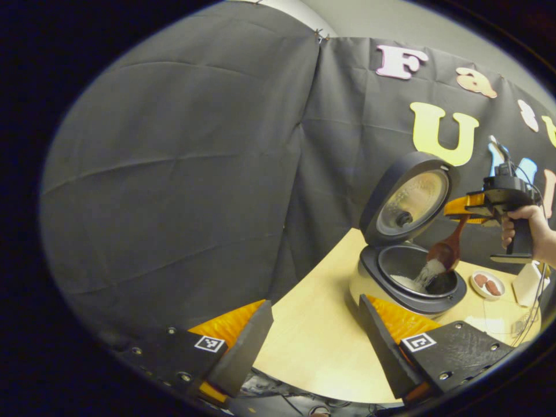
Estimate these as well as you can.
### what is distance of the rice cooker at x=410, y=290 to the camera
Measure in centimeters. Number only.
23.7

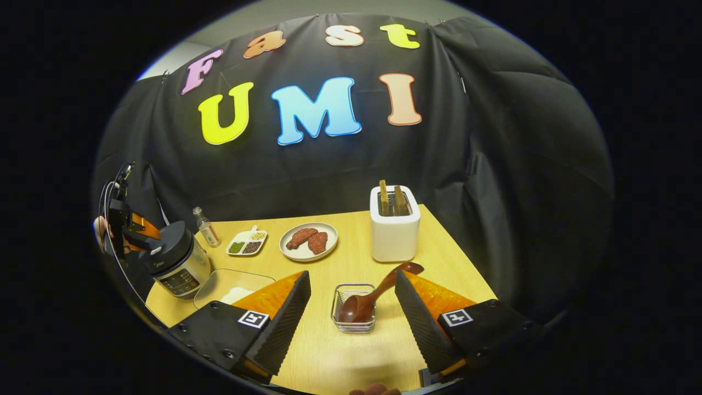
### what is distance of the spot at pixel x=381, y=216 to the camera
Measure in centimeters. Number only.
42.7

